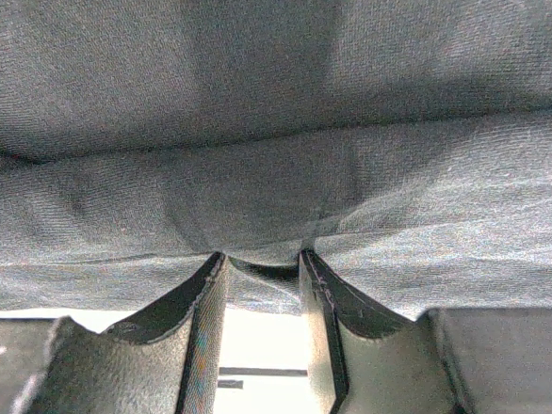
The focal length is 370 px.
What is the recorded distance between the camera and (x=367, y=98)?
0.295 feet

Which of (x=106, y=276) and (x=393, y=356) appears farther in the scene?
(x=106, y=276)

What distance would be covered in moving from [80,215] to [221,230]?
1.60 inches

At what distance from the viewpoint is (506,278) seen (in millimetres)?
176

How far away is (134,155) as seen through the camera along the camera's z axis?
102mm

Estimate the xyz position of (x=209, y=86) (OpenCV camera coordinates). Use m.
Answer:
(-0.016, -0.029, 0.087)

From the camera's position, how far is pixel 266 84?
87 mm

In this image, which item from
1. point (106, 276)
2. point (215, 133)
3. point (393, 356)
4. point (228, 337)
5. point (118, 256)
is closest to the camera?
point (393, 356)

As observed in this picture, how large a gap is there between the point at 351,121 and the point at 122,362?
76 mm

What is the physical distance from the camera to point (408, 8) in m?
0.073

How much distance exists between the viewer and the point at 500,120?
0.094 metres

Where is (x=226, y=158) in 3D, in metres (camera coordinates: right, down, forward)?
(-0.014, -0.014, 0.103)

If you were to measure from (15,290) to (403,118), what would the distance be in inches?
6.84

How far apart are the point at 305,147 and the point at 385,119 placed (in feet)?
0.072

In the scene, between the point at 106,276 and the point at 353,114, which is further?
the point at 106,276

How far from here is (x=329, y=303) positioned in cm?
8.8

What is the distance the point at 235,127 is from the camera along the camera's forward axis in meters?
0.097

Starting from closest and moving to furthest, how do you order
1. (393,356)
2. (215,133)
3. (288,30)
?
(393,356)
(288,30)
(215,133)

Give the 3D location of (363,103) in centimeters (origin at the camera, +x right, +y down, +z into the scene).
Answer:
(2.2, -2.6, 9.1)

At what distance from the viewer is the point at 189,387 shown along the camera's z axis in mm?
70

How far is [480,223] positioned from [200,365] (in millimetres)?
107

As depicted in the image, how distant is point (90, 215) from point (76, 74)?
4.0 centimetres
